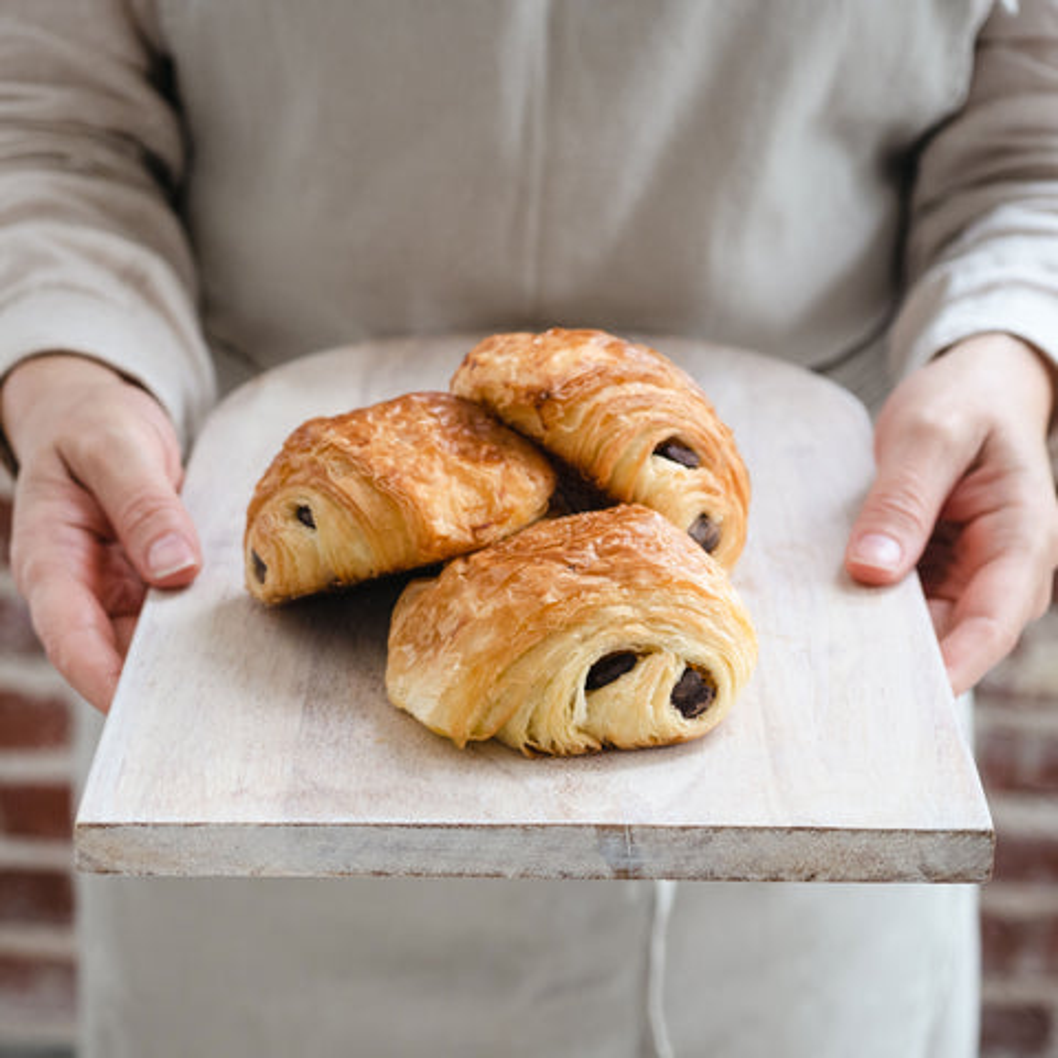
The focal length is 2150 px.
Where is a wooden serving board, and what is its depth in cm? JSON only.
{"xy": [419, 801], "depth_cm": 64.8}
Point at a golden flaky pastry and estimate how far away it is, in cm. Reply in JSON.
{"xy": [571, 638], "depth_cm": 67.0}
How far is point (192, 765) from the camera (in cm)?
66.4
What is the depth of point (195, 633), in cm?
72.7
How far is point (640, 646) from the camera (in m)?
0.678
